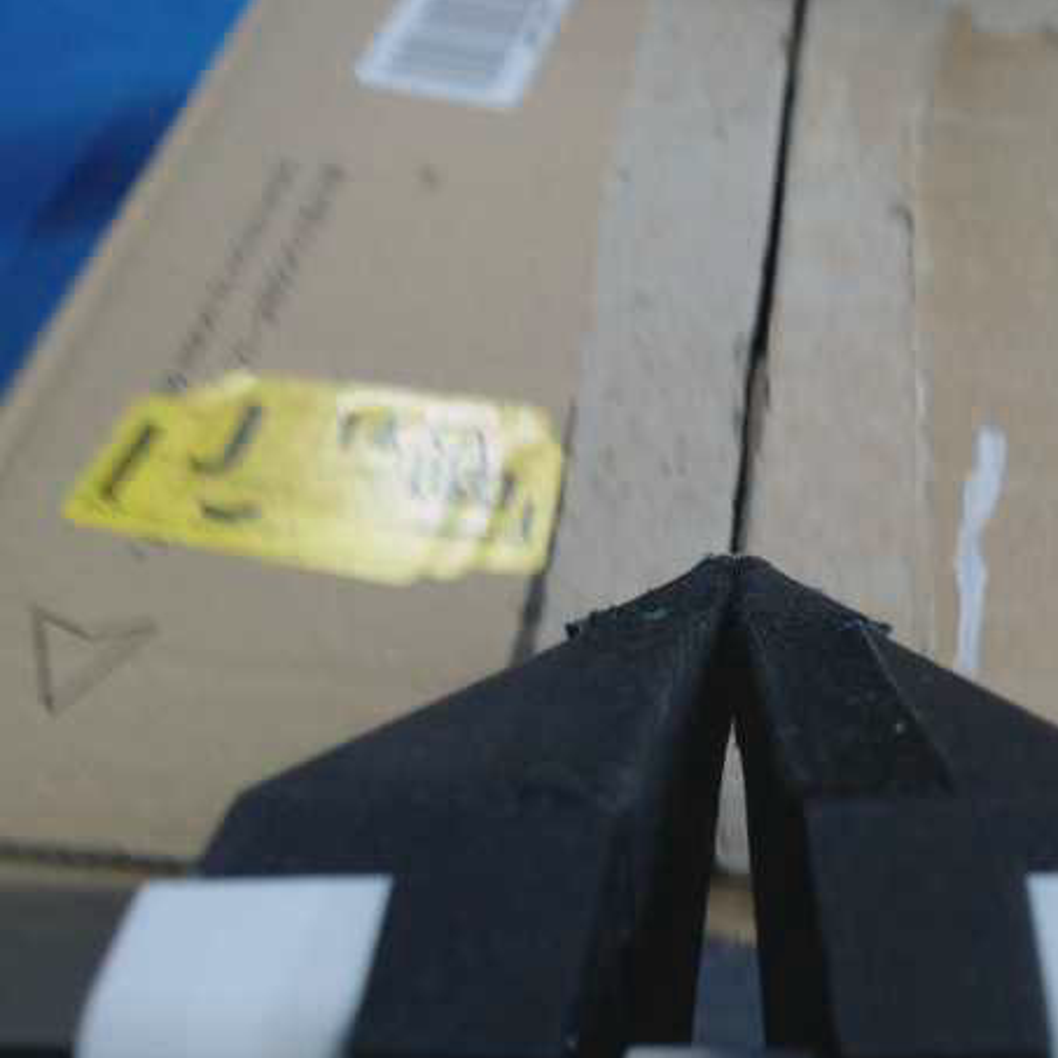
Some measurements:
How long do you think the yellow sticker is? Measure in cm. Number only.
6.5
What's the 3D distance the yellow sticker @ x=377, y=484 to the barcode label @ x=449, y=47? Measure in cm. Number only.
12.2
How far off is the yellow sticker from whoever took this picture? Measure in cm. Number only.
21.1
